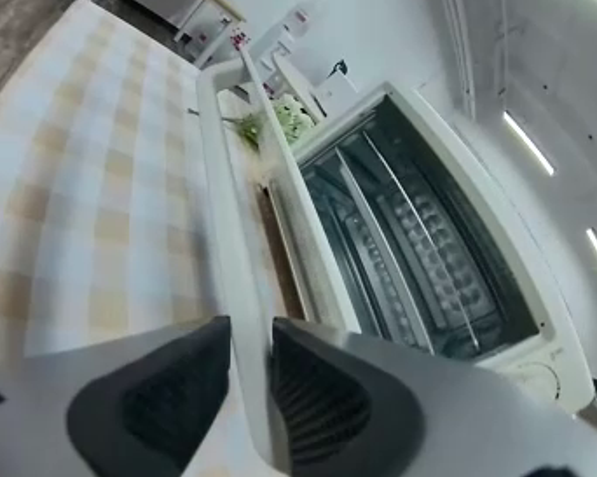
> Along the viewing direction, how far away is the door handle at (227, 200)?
The camera is 12.4 centimeters from the door handle at (227, 200).
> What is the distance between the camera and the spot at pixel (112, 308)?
Close to 16.8 centimeters.
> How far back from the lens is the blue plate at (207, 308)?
I can't spot any blue plate.
